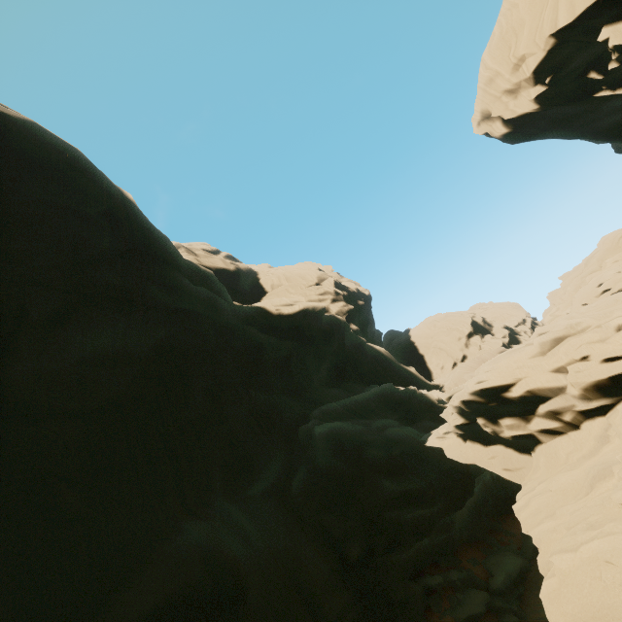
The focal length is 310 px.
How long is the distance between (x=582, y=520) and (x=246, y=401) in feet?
58.0

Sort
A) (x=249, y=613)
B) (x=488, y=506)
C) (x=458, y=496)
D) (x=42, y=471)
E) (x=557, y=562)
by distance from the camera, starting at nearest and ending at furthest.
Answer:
(x=557, y=562) < (x=249, y=613) < (x=42, y=471) < (x=458, y=496) < (x=488, y=506)

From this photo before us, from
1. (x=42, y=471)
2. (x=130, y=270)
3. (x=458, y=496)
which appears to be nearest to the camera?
(x=42, y=471)

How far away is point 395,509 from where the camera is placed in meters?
15.1

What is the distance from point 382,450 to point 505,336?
46660 mm

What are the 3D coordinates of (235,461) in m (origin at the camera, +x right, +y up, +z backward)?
(-4.10, -8.17, -16.92)

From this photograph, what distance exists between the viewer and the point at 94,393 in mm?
15391

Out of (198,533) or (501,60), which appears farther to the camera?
(501,60)

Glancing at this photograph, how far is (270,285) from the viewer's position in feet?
183

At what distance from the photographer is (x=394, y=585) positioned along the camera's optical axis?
16.1 metres

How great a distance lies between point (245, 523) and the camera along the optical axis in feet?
45.8

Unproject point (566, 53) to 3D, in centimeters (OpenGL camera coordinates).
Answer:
(1415, 1426, -1725)

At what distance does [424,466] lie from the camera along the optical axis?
631 inches

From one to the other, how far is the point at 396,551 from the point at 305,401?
11.2m

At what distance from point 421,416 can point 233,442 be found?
14797mm

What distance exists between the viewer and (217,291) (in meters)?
29.4

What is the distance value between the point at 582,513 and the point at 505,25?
27949 mm

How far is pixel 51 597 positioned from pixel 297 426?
1435cm

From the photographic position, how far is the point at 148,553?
10984 mm

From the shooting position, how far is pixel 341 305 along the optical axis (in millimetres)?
47906

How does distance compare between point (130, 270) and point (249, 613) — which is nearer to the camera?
point (249, 613)

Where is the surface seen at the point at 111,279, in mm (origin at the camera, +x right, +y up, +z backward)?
(-11268, 1782, -17547)

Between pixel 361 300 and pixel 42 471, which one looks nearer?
pixel 42 471
